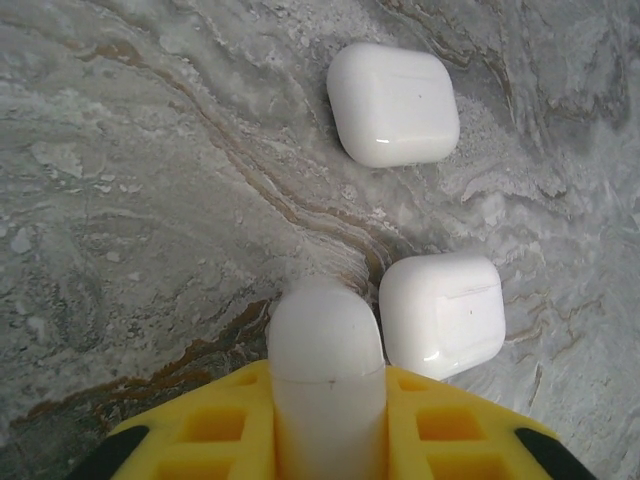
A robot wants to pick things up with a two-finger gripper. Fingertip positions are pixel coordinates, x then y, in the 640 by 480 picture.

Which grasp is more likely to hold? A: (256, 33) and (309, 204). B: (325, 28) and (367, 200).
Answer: B

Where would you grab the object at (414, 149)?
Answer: [[367, 38], [402, 197]]

